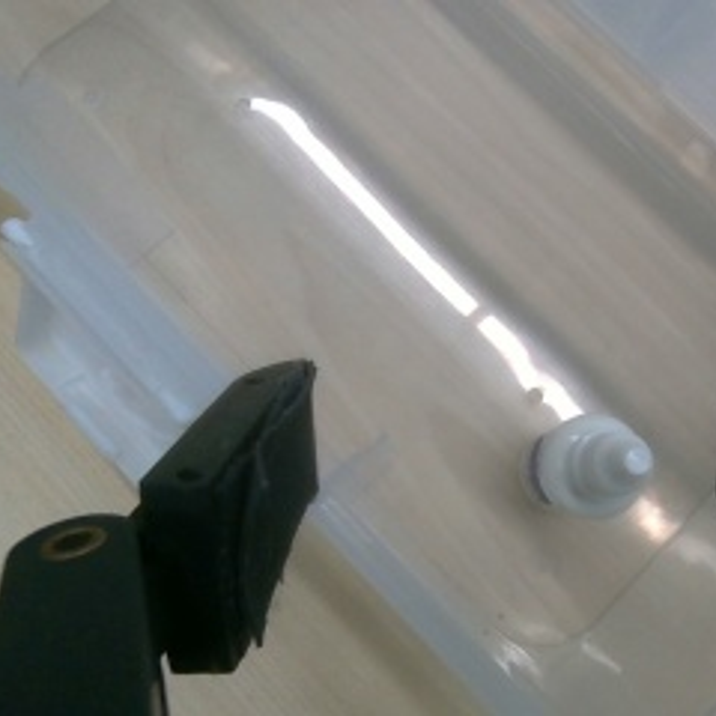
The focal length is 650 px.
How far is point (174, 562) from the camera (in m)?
0.07
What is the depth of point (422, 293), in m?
0.25
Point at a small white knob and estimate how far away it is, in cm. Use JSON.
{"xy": [583, 460], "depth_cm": 17.3}
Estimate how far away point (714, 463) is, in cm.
24.5
